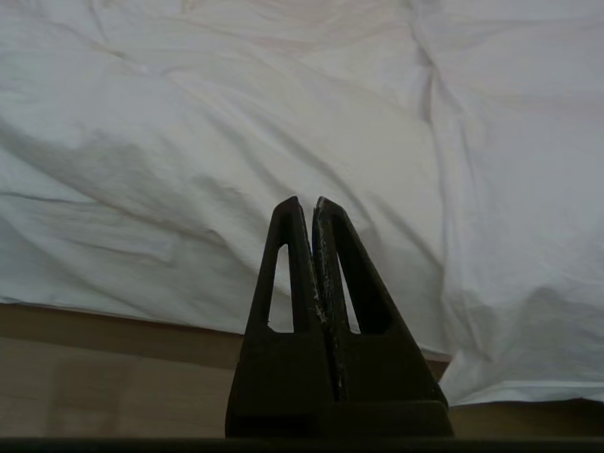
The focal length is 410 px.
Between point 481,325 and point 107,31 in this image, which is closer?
point 481,325

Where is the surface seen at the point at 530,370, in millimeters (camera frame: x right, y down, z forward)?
(258, 164, 472)

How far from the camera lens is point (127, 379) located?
0.885 m

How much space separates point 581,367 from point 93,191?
0.609 metres

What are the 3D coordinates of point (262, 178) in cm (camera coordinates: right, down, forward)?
(-4.7, -5.4, 47.0)

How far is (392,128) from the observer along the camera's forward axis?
0.491 meters

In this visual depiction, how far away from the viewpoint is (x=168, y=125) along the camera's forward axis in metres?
0.479

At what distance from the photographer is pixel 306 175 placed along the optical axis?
1.517ft

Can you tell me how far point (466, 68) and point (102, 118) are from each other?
19.34 inches

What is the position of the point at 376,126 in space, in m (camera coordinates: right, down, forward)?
(0.087, -0.118, 0.490)

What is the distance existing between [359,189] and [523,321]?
0.211 metres

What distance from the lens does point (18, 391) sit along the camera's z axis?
0.849 meters

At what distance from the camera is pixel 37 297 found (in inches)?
24.96

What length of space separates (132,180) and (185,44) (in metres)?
0.238

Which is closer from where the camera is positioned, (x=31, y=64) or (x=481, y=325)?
(x=481, y=325)

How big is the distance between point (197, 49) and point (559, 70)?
0.503m

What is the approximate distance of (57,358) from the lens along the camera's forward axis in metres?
0.907

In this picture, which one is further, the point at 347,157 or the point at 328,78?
the point at 328,78

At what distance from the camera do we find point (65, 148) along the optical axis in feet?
1.601

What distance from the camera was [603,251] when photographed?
0.401 metres

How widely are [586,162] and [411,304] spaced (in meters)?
0.234

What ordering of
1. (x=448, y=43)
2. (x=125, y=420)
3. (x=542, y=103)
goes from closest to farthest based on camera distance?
(x=542, y=103) → (x=448, y=43) → (x=125, y=420)

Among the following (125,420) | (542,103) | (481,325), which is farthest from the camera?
(125,420)
